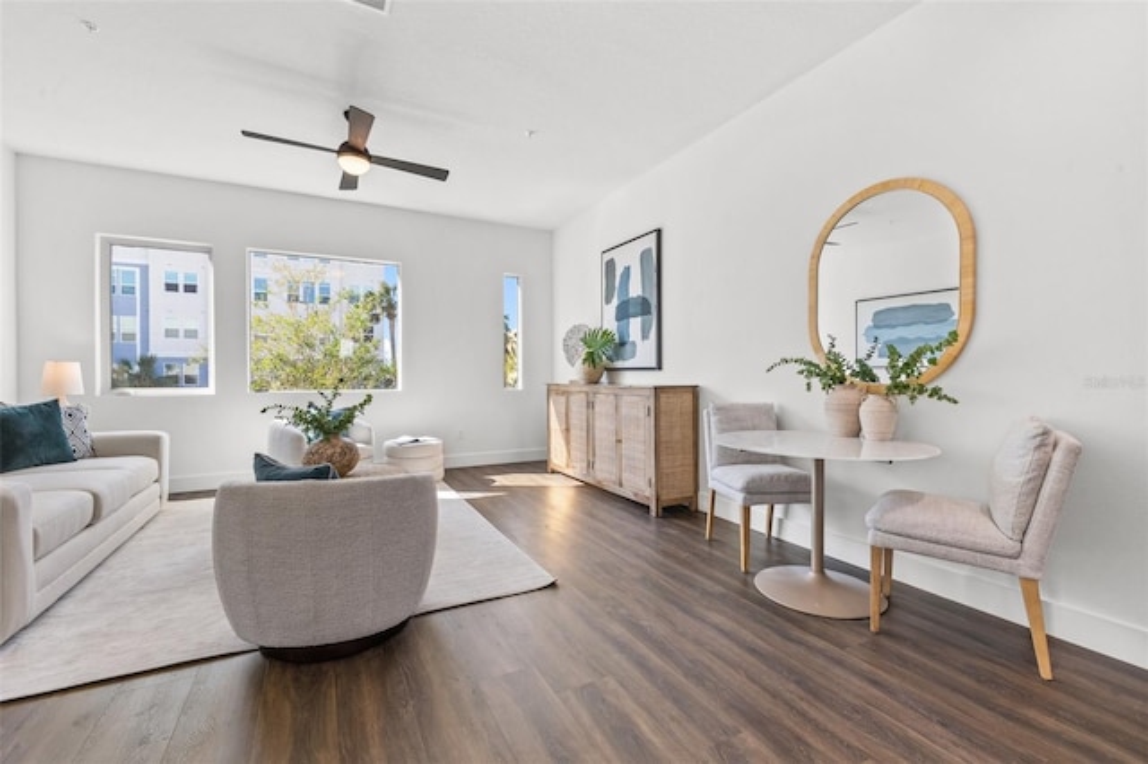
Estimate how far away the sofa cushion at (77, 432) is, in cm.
338.9
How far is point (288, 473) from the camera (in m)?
1.821
